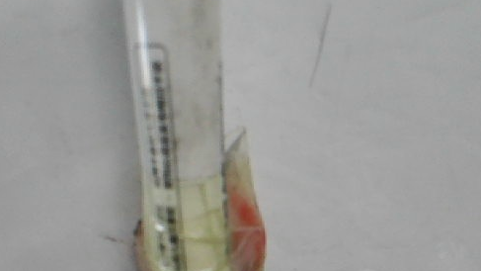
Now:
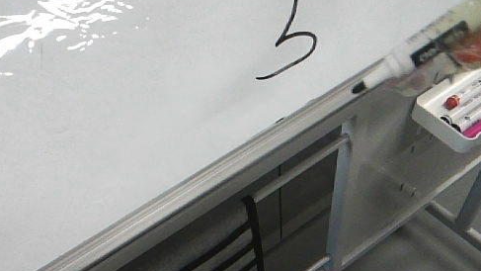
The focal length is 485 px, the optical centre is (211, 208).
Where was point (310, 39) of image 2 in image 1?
out of view
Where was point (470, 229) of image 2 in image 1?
out of view
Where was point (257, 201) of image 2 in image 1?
out of view
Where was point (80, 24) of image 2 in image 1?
out of view
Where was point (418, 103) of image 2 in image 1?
out of view
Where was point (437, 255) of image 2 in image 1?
out of view
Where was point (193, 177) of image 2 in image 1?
out of view
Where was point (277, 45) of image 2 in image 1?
out of view
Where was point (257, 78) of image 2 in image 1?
out of view
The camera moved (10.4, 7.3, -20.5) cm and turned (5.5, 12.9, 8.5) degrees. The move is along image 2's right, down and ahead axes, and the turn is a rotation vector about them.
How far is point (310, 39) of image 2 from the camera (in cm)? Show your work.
In image 1: out of view, so can't triangulate
Depth by eye ≈ 39.9 cm
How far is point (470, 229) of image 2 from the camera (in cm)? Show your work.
In image 1: out of view, so can't triangulate
Depth by eye ≈ 116.0 cm
